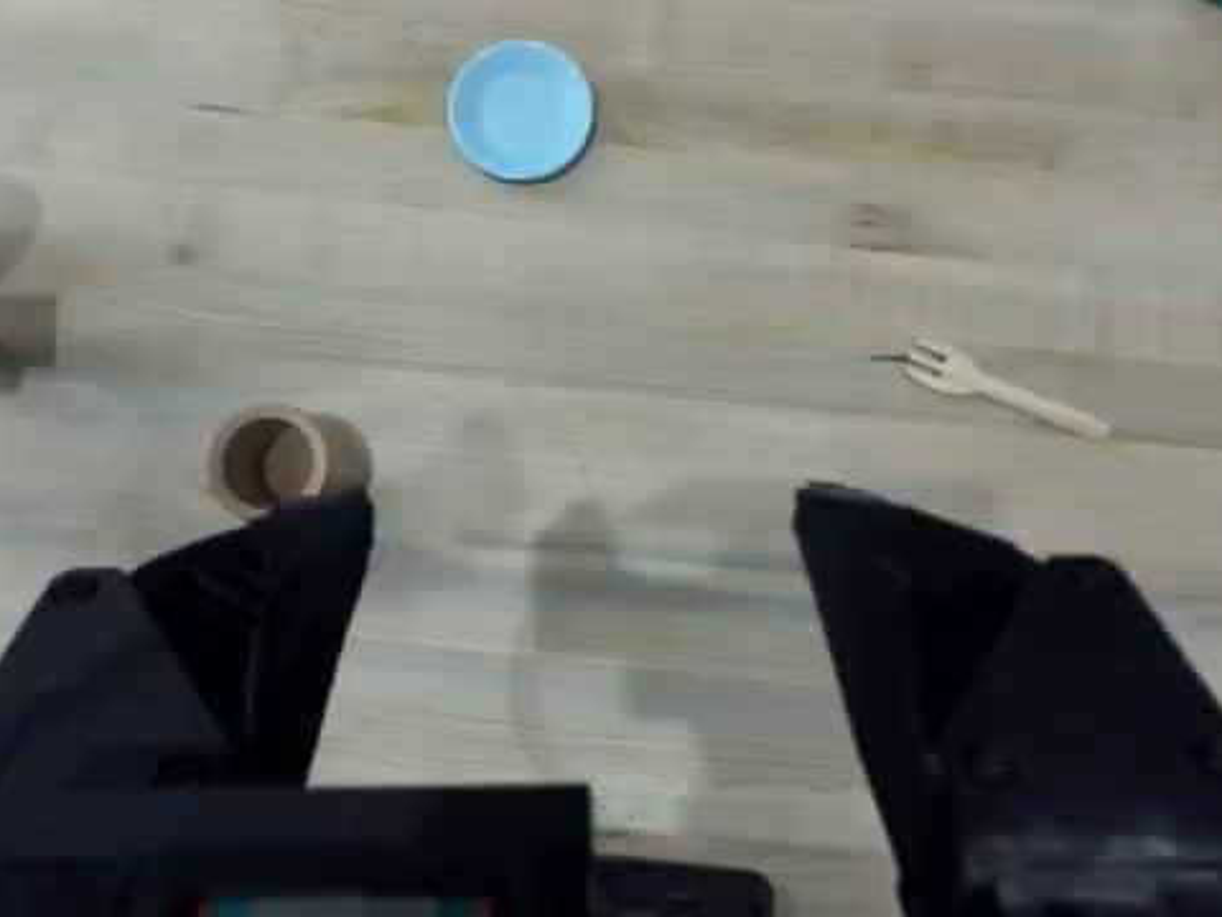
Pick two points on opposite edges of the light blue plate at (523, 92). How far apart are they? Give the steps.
Real span: about 7.9 cm
Opposite edges: (449, 110), (594, 110)
Span in the image = 594 - 449 = 145 px
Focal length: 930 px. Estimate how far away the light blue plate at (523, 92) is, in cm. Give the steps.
Distance = focal length * real span / span in the image = 930 * 7.9 / 145 = 50.7 cm
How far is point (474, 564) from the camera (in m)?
0.50
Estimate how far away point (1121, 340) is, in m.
0.51
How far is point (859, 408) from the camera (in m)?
0.50
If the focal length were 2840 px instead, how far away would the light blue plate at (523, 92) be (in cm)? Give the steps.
Distance = focal length * real span / span in the image = 2840 * 7.9 / 145 = 154.7 cm
